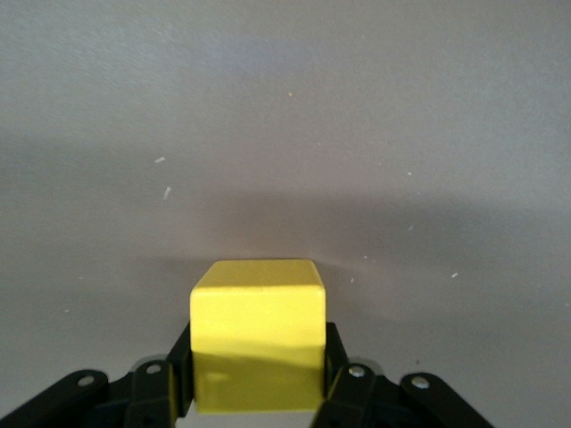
pixel of the block: (257, 331)
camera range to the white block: not found
